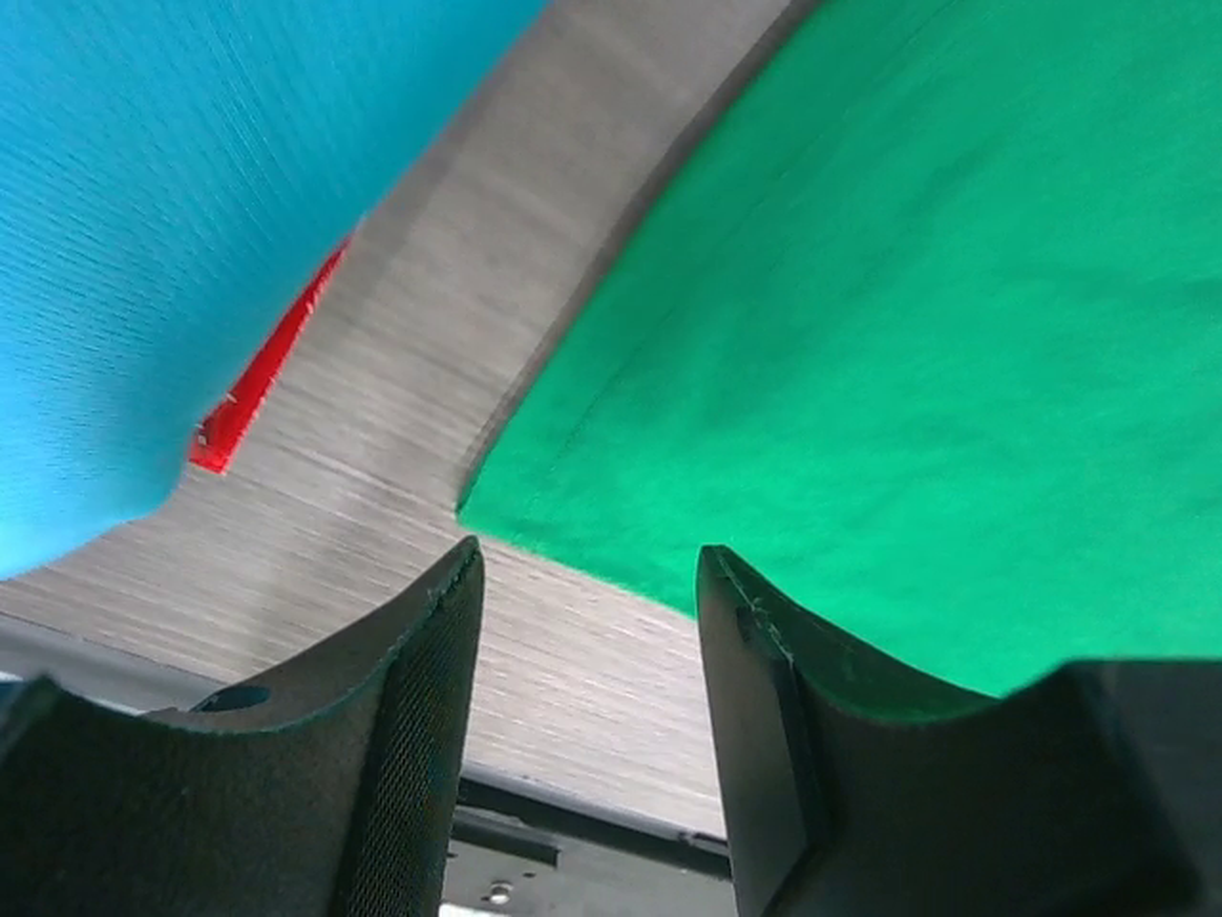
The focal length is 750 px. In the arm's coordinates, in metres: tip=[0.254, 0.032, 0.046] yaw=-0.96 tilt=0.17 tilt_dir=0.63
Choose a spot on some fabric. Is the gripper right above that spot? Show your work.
Fabric: pixel (898, 354)
Going straight down, the gripper lands at: (597, 446)
Error right in the picture ~ 0.063 m
Error up in the picture ~ 0.027 m
Picture right, in the arm's axes = (cos(yaw), sin(yaw)) = (cos(-0.96), sin(-0.96)) = (0.574, -0.819)
Picture up, in the arm's axes = (-sin(yaw), cos(yaw)) = (0.819, 0.574)
Move = error right * picture right + error up * picture up = 0.063 * (0.574, -0.819) + 0.027 * (0.819, 0.574) = (0.058, -0.036) m
Goal = tip + move = (0.254, 0.032) + (0.058, -0.036) = (0.312, -0.004) m
Distance to move = sqrt(0.058**2 + (-0.036)**2) = 0.068 m
Lined up (within 0.02 m)? 0.068 >= 0.02, so no
